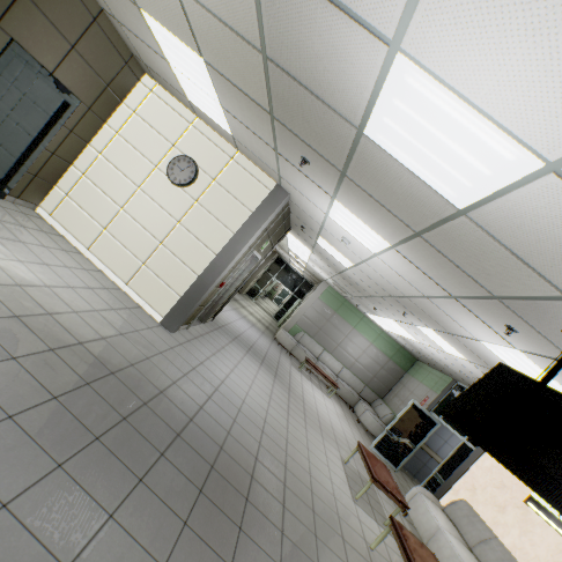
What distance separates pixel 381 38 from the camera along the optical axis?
203 centimetres

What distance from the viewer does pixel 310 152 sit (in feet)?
13.6

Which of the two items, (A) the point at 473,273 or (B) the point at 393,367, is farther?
(B) the point at 393,367

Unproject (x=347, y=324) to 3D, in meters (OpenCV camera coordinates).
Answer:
(2.75, 1.85, 15.82)

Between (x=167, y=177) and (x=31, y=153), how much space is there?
2172 millimetres

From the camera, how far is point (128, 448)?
3.16 metres

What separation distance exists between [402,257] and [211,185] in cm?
363

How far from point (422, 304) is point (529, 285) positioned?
336 cm

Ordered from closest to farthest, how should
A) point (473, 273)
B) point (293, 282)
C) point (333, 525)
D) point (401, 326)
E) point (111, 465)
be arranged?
point (111, 465) → point (473, 273) → point (333, 525) → point (401, 326) → point (293, 282)

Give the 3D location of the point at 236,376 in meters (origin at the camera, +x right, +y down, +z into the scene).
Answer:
(-0.91, 1.92, 7.33)

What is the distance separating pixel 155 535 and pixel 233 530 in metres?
0.94

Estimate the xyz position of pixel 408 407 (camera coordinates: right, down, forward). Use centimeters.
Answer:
(375, 378, 1119)

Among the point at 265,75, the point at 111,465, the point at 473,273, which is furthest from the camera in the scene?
the point at 473,273

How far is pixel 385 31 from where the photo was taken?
1952mm

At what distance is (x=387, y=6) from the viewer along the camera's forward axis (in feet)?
5.94

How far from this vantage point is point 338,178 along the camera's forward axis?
13.9 feet

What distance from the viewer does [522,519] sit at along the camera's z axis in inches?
262

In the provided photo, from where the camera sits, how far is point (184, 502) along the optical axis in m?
3.11

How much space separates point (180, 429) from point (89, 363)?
1.24m

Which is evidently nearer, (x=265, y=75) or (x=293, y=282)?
(x=265, y=75)

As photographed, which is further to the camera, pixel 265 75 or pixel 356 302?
pixel 356 302

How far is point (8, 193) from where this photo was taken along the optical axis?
596 centimetres

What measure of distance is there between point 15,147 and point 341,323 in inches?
505
